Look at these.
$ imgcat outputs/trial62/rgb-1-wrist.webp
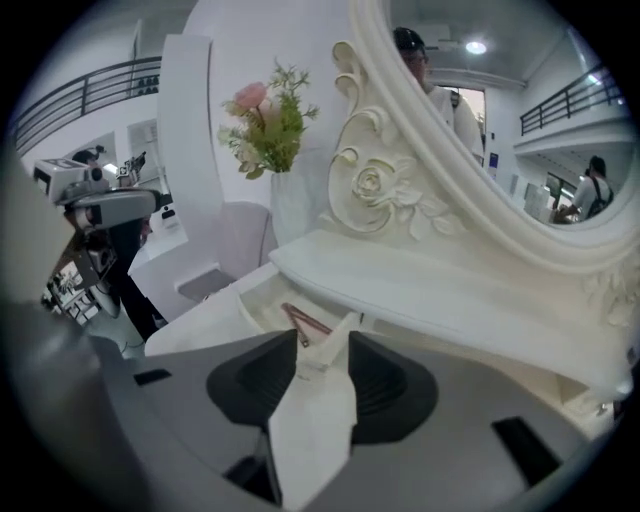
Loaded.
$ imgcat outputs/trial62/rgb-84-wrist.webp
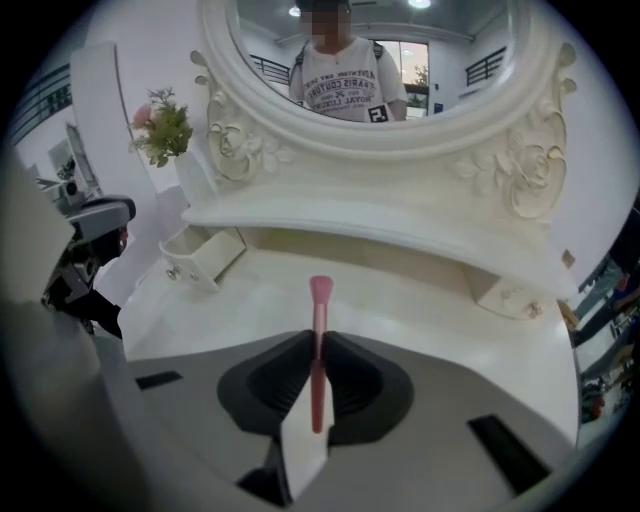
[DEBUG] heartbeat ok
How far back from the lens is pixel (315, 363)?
9.9 cm.
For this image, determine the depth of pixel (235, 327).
17.6 cm.
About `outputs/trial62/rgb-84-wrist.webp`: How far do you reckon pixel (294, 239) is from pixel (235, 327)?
18.5 cm.
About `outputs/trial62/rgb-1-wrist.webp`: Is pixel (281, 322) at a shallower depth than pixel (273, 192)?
Yes.
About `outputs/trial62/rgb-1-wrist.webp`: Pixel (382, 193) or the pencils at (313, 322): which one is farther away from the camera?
The pencils at (313, 322).
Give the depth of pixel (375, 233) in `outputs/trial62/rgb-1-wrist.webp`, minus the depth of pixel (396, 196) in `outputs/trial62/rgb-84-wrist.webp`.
3.3 cm.
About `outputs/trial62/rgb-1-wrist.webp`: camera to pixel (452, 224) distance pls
15.5 cm.
